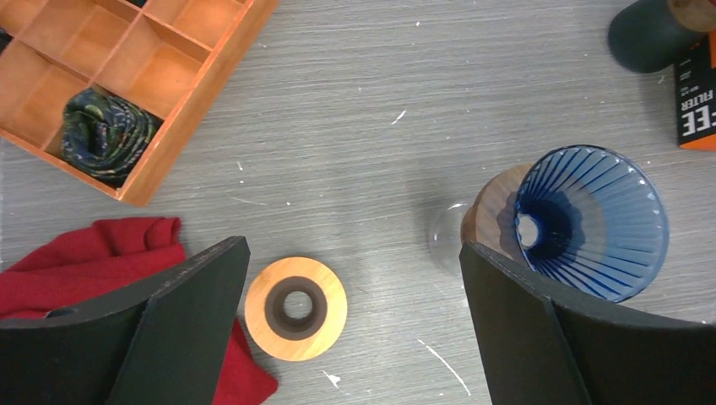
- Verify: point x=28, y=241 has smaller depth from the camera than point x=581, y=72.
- yes
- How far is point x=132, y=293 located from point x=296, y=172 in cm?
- 31.9 cm
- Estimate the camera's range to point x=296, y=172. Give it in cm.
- 40.2 cm
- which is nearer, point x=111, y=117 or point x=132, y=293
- point x=132, y=293
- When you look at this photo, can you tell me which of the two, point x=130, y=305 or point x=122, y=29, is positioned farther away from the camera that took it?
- point x=122, y=29
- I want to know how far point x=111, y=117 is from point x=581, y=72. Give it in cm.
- 52.4 cm
